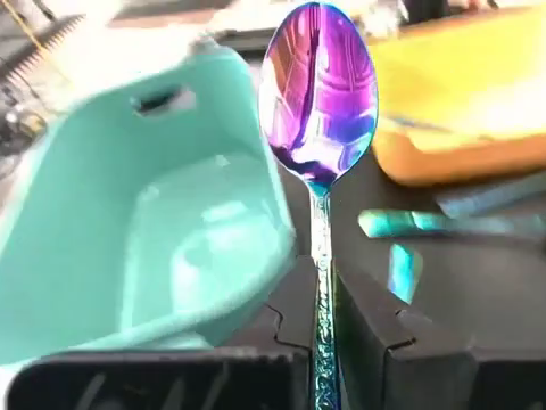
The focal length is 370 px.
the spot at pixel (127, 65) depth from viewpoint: 287.0 cm
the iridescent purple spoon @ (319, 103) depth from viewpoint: 11.0 cm
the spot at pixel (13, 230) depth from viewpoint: 25.3 cm
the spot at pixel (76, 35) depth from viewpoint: 360.3 cm
